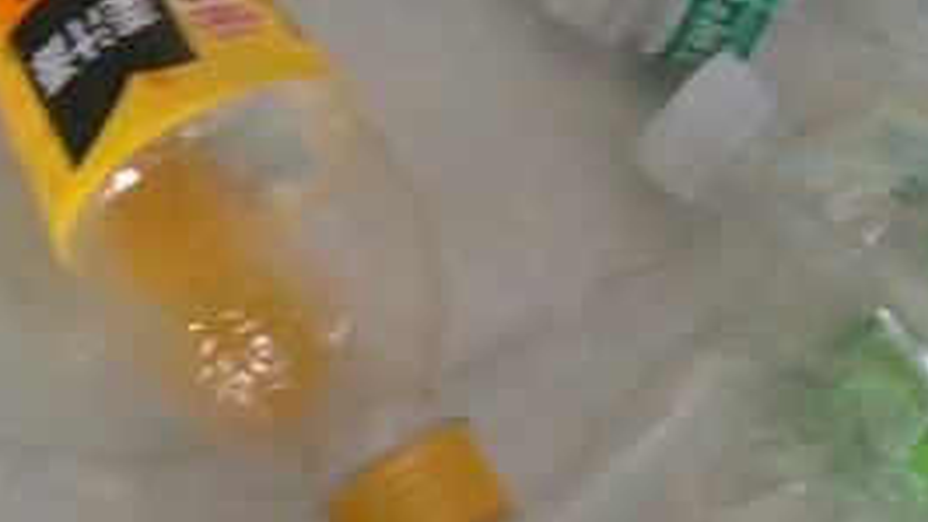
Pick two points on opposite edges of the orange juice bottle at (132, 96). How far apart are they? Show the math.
Physical size ~ 5.4 cm
Opposite edges: (22, 168), (275, 5)
Apparent size = sqrt((275 - 22)**2 + (168 - 5)**2) = 301 px
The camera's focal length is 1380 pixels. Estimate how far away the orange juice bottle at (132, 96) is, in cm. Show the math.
Distance = focal length * physical size / apparent size = 1380 * 5.4 / 301 = 24.8 cm
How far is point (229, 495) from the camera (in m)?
0.271
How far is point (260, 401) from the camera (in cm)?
23.7
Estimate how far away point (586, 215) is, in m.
0.324
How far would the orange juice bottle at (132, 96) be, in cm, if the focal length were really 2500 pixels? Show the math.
Distance = focal length * physical size / apparent size = 2500 * 5.4 / 301 = 44.9 cm
